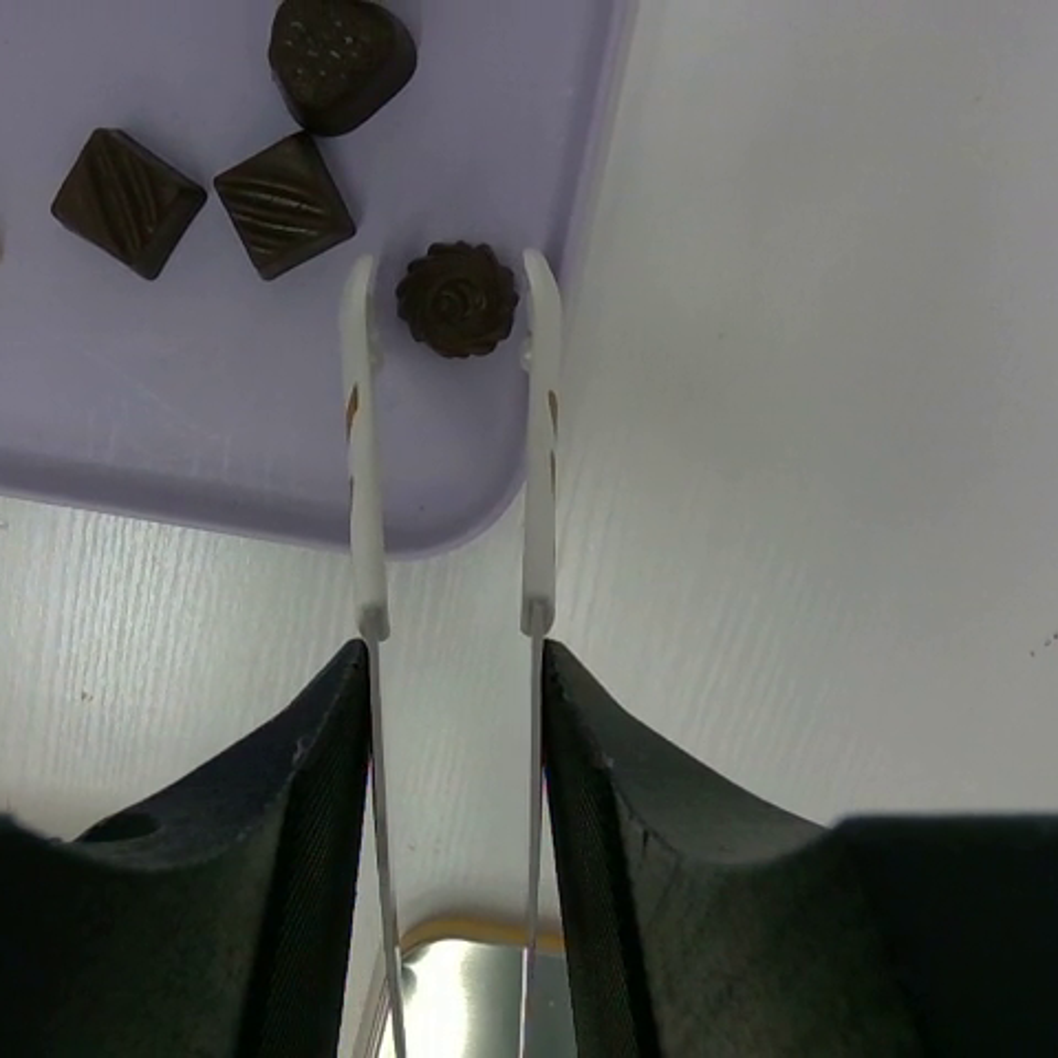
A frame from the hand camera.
The real width of the round dark chocolate located at column 459, row 298 is roughly 3 cm.
The estimated depth of the lilac tray from the camera is 22 cm.
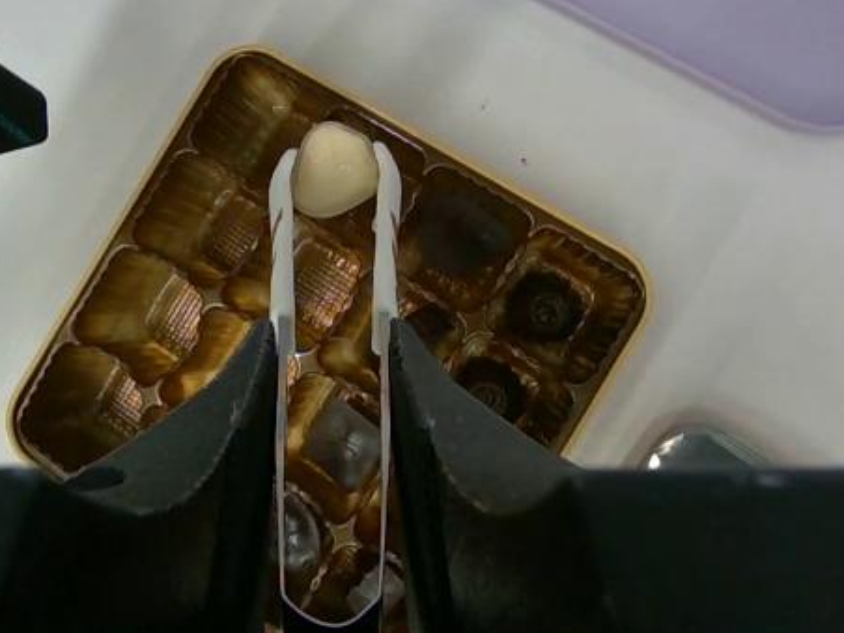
The estimated depth of the dark brown round chocolate located at column 544, row 310 from the camera is 25 cm.
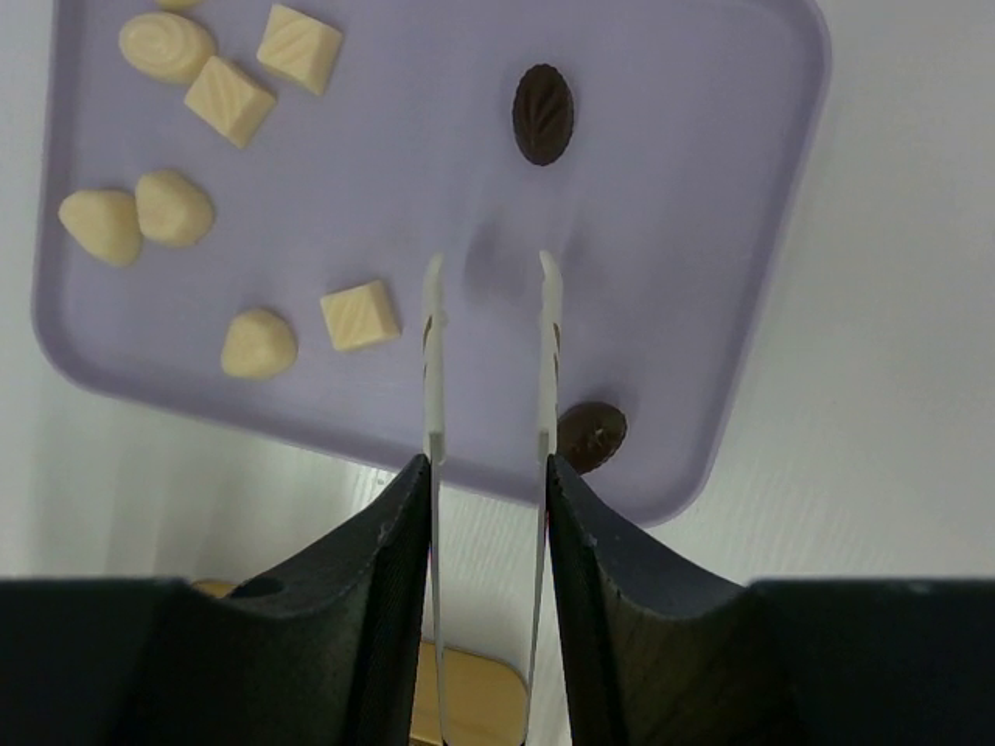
The estimated depth of the lilac tray from the camera is 25 cm.
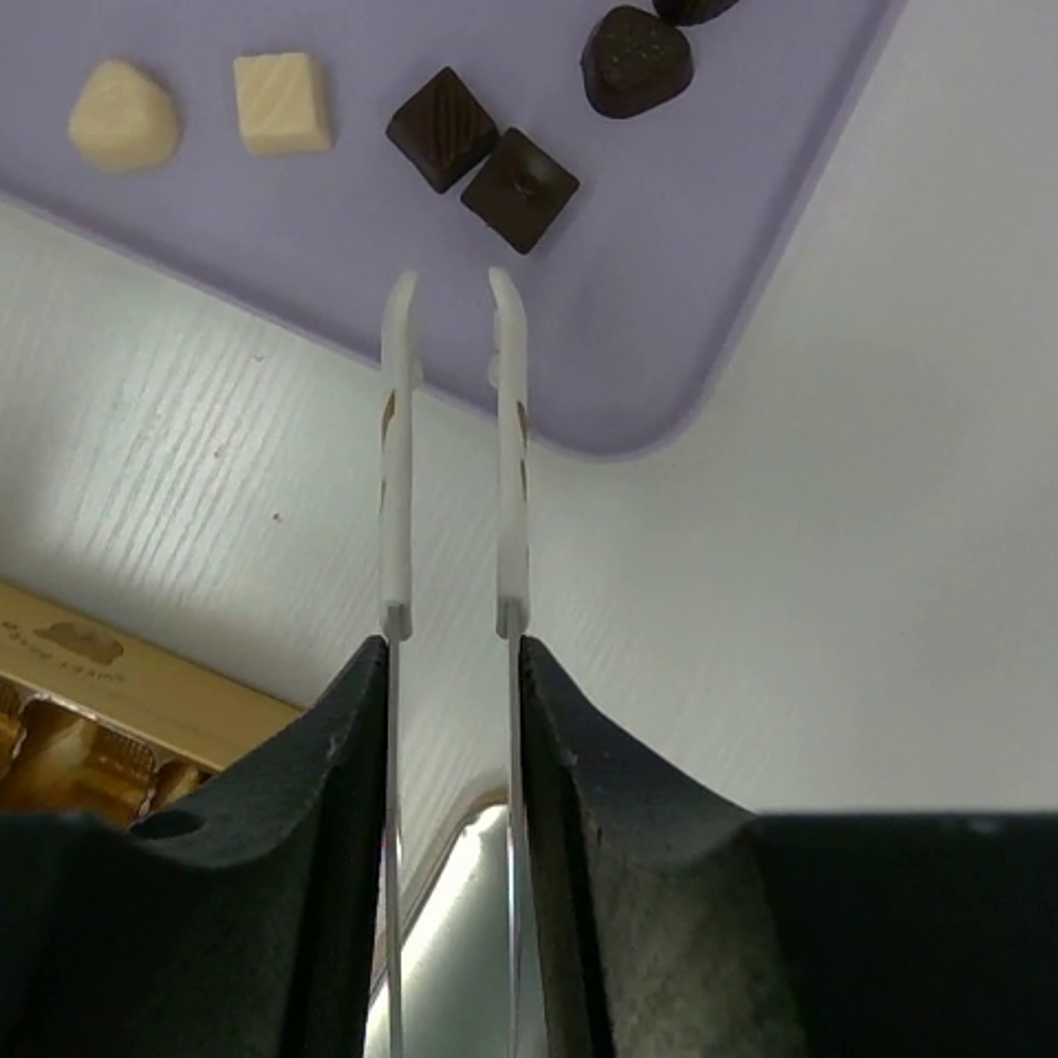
The estimated depth of the small dark square located at column 523, row 188 from the camera is 26 cm.
